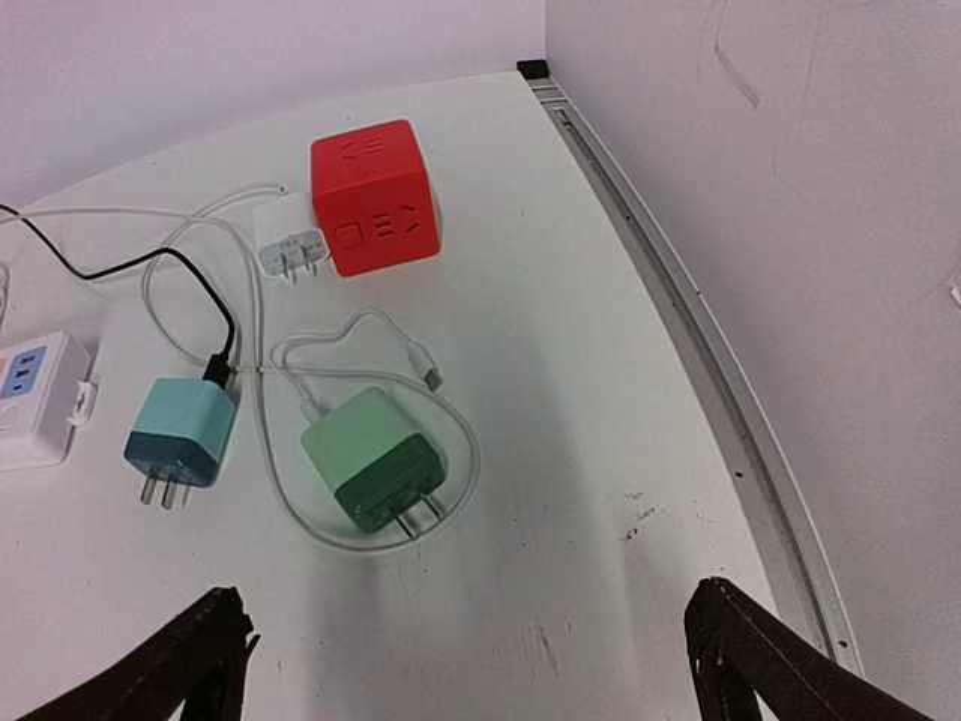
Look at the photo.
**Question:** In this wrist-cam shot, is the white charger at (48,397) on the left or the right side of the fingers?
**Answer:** Left

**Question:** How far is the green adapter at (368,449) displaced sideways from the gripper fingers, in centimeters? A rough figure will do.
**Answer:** Left 4 centimeters

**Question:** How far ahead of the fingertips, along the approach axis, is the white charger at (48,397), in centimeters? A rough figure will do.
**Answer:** 13 centimeters

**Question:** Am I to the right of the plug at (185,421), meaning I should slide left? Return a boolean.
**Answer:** True

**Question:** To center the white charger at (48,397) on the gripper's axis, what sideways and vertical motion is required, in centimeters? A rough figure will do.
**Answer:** Left 23 centimeters, down 3 centimeters

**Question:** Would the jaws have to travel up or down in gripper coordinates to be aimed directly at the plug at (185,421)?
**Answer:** Down

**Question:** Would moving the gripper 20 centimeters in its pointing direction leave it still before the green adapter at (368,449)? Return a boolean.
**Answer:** False

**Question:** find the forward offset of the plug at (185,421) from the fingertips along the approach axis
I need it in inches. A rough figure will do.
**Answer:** 5 inches

